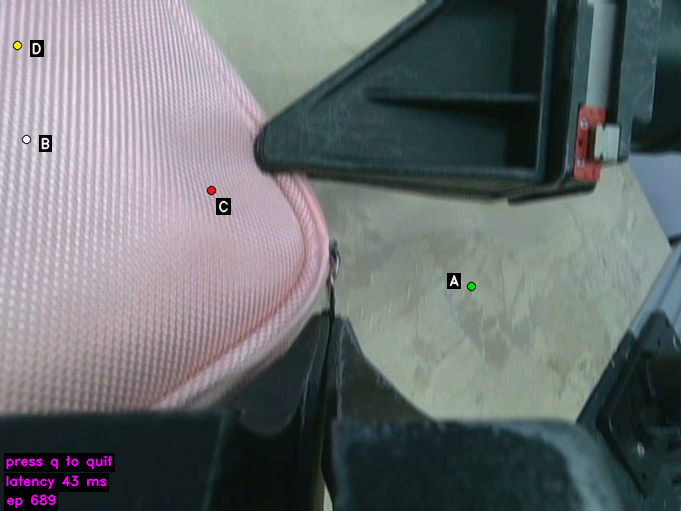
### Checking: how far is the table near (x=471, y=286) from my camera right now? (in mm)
300 millimeters

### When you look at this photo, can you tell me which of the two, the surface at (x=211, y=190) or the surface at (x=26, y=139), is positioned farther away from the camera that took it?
The surface at (x=211, y=190)

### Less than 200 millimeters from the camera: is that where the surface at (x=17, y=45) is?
Yes

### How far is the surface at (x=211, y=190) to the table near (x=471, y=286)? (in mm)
225 millimeters

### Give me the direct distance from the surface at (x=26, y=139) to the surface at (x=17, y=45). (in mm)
22 millimeters

